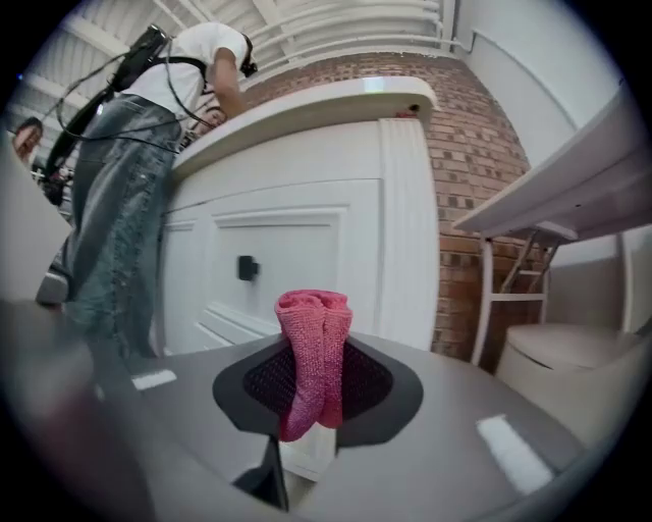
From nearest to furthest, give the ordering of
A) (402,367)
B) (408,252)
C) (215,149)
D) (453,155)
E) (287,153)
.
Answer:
1. (402,367)
2. (408,252)
3. (287,153)
4. (215,149)
5. (453,155)

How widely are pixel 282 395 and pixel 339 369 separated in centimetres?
3.6

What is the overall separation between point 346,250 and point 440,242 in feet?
1.86

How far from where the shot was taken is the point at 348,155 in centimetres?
15.5

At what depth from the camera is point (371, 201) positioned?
14.5 cm

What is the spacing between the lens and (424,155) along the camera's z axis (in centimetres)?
12.8

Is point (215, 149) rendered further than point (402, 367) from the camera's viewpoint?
Yes

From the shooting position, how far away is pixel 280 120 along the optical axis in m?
0.16

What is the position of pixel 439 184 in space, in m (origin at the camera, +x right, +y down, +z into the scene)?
(0.482, -0.312, 0.529)

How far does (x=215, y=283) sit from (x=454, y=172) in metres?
0.90

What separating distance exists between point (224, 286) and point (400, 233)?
0.805ft

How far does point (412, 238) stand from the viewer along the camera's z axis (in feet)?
0.43

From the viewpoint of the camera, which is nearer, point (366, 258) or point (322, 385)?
point (322, 385)

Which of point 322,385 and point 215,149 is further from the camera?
point 215,149

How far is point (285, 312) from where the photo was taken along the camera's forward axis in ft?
0.27

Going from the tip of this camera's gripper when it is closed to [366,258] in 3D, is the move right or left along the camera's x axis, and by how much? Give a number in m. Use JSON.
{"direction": "right", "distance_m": 0.045}

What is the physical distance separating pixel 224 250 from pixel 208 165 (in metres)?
0.21

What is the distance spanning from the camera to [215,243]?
221 mm

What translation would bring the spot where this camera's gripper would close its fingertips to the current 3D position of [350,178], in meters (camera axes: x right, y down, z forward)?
(0.034, -0.138, 0.047)

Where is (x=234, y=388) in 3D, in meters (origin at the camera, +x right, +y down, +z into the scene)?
(-0.034, 0.049, 0.041)

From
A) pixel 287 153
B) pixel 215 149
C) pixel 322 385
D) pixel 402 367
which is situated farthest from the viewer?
pixel 215 149

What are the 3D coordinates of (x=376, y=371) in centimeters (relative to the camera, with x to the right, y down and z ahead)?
(2.3, 5.3, 6.0)

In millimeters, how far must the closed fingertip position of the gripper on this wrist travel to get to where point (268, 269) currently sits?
106

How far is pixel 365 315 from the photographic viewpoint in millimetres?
139

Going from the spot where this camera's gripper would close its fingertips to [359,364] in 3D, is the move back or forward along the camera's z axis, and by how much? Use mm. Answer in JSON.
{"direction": "back", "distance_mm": 36}

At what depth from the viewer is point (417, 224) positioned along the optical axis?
0.423 feet

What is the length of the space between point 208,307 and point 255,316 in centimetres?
11.4
